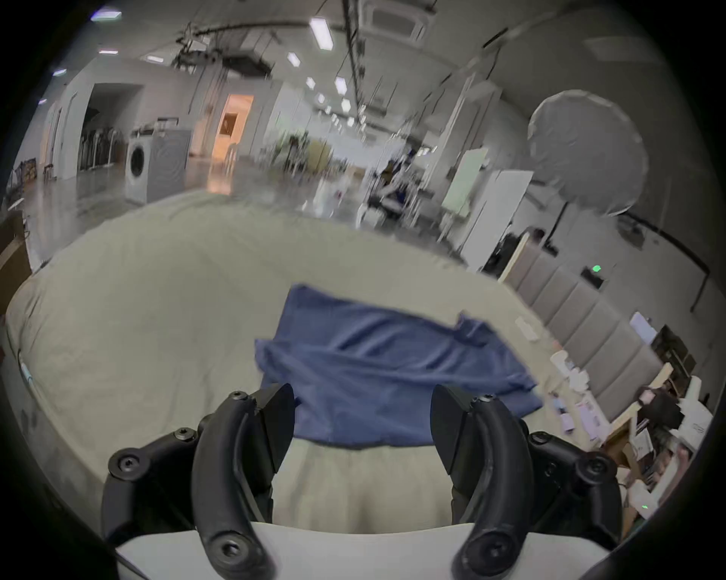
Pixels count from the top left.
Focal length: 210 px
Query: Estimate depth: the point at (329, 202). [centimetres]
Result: About 267.0 centimetres
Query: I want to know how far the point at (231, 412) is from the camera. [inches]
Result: About 2.6 inches
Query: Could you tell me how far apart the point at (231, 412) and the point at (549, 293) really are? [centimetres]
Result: About 135.4 centimetres
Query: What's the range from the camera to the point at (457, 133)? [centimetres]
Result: About 433.8 centimetres
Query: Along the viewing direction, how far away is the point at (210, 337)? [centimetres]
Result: About 24.3 centimetres
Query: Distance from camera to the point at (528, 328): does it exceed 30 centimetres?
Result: Yes
